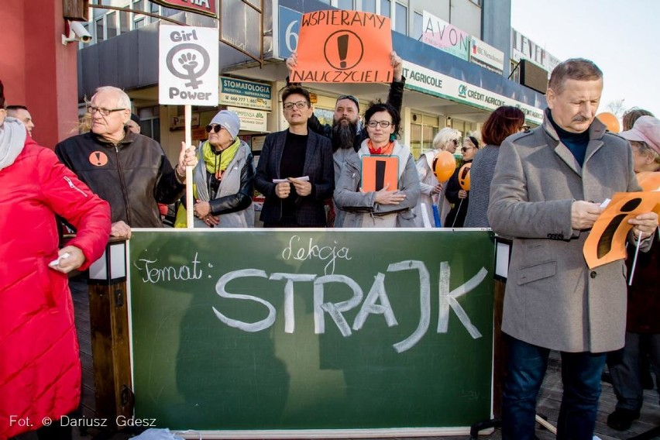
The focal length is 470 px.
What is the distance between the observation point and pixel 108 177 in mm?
2758

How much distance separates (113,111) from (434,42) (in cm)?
1346

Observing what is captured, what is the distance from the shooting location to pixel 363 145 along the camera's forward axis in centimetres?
339

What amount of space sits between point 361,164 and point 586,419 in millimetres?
1955

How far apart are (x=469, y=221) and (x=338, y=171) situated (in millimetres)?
1104

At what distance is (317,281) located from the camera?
2.55 meters

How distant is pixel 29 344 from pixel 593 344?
236 cm

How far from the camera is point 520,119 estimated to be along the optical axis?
335 centimetres

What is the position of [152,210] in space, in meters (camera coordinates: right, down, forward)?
(-1.10, -0.06, 2.92)

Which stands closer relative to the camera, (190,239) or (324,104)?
(190,239)

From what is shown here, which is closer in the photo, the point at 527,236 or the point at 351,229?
the point at 527,236

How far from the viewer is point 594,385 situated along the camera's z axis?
2150mm

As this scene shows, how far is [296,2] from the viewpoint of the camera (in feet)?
28.1

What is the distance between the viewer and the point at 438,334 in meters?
2.59

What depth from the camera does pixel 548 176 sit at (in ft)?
6.81

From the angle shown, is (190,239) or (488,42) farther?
(488,42)

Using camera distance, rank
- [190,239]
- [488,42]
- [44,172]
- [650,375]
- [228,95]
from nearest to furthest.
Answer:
1. [44,172]
2. [190,239]
3. [650,375]
4. [228,95]
5. [488,42]

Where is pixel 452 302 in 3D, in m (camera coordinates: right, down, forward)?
(0.67, 0.45, 2.59)

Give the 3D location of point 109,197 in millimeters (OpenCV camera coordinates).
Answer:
(-1279, -133, 2746)

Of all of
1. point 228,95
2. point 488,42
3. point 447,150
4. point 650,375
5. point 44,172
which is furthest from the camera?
point 488,42

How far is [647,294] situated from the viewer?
284cm

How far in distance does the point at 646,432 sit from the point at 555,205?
6.00ft

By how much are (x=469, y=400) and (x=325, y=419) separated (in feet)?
2.62
